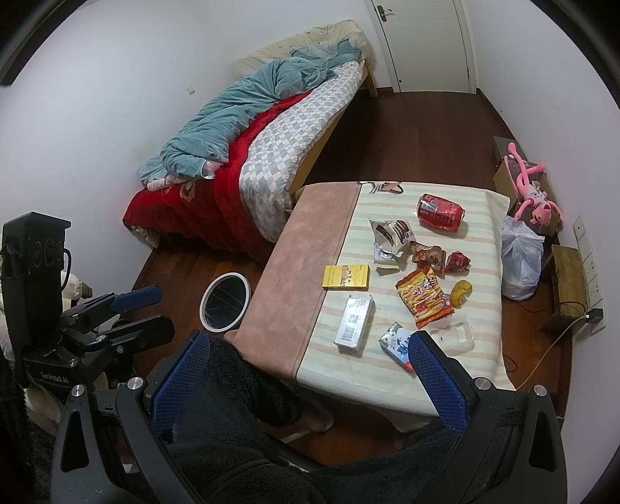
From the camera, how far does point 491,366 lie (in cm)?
31.9

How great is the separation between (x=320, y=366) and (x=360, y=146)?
157.9 centimetres

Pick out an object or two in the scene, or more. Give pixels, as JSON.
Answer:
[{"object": "white plastic bag", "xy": [521, 260]}]

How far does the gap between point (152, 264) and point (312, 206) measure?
1746 mm

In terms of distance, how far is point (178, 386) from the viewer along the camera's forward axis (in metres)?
0.082

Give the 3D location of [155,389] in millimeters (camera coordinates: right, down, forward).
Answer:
(-60, 49, 70)

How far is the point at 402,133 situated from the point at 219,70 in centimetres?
220.5

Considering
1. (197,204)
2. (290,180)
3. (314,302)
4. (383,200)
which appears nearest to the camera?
(314,302)

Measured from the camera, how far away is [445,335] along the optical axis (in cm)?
38.9

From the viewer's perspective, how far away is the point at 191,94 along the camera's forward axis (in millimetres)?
1785

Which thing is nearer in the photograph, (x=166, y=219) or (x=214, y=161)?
(x=214, y=161)

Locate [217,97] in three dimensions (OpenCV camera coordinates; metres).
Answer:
(-0.620, -1.138, 1.274)

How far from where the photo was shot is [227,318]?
3.332 feet

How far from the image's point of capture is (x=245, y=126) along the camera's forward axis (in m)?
1.211

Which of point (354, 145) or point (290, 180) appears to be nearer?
point (290, 180)

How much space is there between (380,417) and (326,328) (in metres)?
0.505

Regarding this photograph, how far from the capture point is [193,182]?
1.057 m

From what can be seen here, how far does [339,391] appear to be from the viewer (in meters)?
0.418
